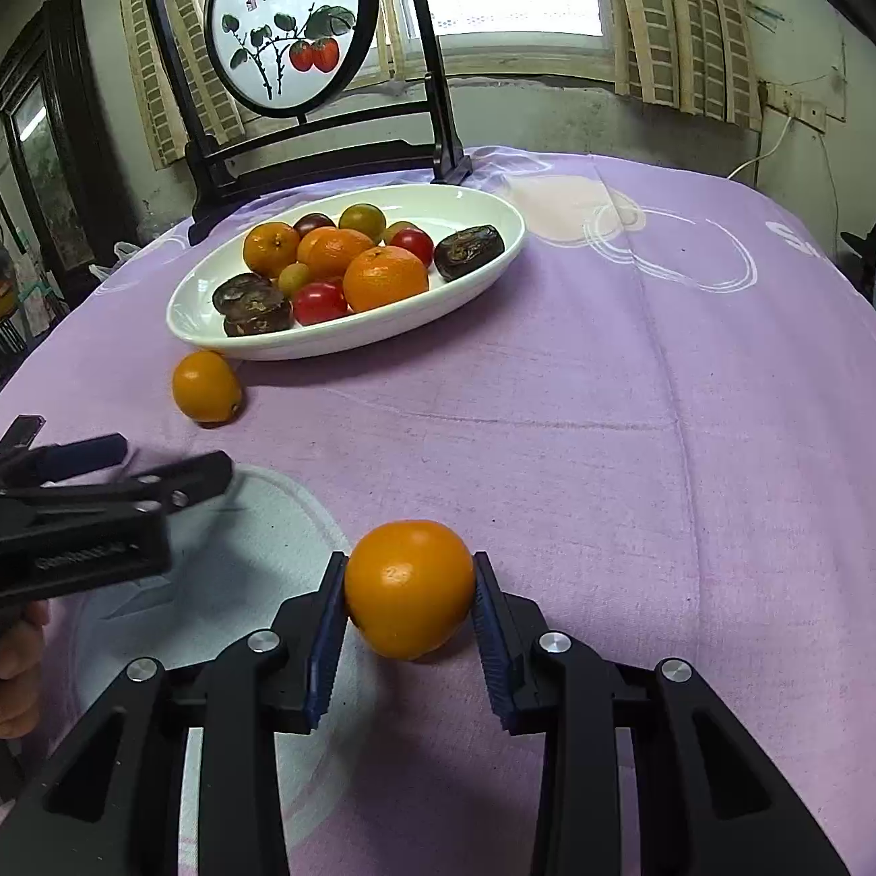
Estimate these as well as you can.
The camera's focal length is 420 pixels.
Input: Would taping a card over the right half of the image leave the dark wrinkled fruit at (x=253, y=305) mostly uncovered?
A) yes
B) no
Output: A)
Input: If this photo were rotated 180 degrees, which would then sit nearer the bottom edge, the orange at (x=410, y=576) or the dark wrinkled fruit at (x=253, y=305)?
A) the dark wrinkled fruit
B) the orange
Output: A)
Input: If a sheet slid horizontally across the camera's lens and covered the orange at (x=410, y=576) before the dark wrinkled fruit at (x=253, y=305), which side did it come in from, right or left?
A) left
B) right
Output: B)
